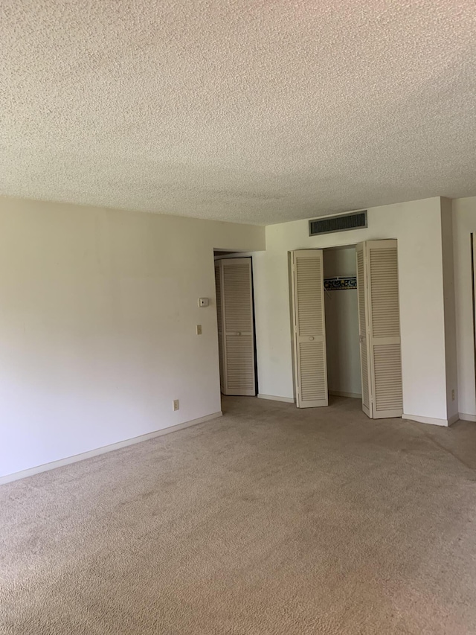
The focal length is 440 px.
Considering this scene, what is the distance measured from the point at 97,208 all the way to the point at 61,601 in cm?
332

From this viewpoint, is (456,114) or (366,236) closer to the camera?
(456,114)

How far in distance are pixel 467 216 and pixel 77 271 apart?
4089 mm

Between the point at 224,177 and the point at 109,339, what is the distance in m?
2.00

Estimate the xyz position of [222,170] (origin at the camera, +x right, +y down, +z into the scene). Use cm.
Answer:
(-11, -110, 327)

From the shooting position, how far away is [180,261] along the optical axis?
5016 millimetres

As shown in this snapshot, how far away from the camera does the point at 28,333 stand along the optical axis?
380 cm

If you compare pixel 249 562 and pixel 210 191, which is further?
pixel 210 191

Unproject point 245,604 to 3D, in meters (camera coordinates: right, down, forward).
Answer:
(0.04, 1.37, 2.09)

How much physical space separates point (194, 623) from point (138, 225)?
3660 millimetres

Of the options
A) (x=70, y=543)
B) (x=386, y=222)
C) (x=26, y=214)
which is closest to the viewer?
(x=70, y=543)

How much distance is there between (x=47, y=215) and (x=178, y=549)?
9.86 ft

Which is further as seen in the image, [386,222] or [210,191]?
[386,222]

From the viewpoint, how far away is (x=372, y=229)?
5.08m

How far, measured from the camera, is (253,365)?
21.0 ft

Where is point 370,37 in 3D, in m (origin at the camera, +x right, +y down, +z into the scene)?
(0.50, -1.05, 1.63)

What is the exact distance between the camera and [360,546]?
253cm

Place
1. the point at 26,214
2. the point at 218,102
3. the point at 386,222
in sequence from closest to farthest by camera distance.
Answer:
the point at 218,102 → the point at 26,214 → the point at 386,222

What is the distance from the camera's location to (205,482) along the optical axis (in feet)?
11.5

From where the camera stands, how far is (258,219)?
5.52 meters

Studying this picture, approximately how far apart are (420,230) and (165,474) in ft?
11.7

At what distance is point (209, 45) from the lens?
164 cm

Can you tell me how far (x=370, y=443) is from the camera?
4215 mm
